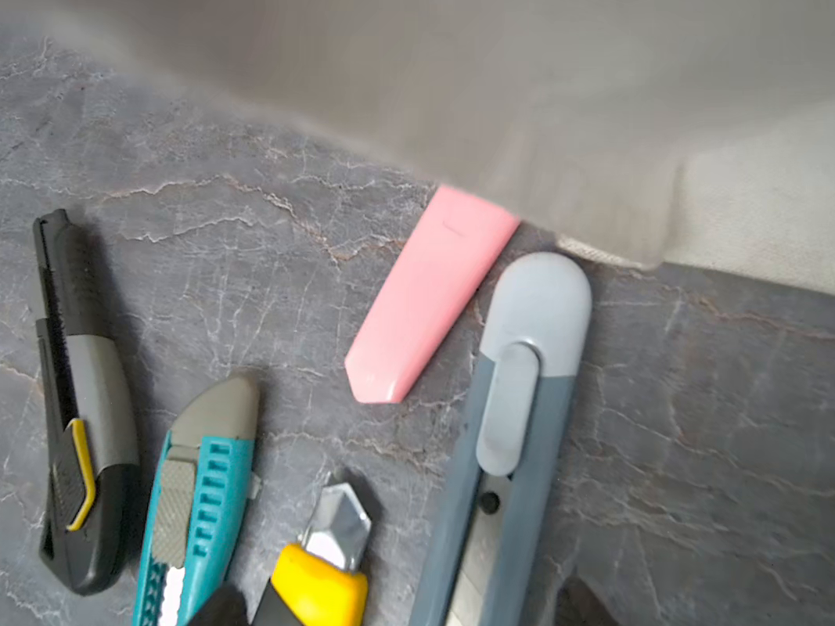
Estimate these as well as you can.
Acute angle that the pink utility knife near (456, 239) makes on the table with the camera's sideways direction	55 degrees
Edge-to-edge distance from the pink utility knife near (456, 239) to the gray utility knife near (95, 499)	83 millimetres
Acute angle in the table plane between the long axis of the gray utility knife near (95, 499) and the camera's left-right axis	70 degrees
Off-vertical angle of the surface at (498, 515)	85 degrees
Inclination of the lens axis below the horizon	67 degrees
